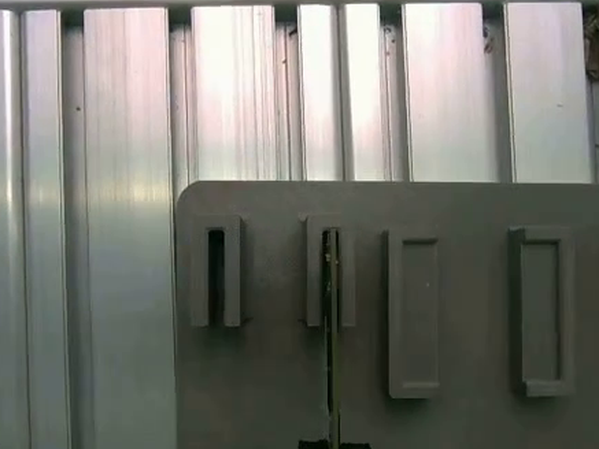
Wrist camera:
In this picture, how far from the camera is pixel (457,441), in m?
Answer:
0.190 m
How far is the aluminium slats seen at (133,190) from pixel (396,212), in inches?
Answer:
3.8 in
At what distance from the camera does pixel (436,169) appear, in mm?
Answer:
205 mm
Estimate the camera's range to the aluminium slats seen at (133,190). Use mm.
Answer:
200 mm
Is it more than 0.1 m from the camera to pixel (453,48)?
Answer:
yep
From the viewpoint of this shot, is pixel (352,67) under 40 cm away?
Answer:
yep
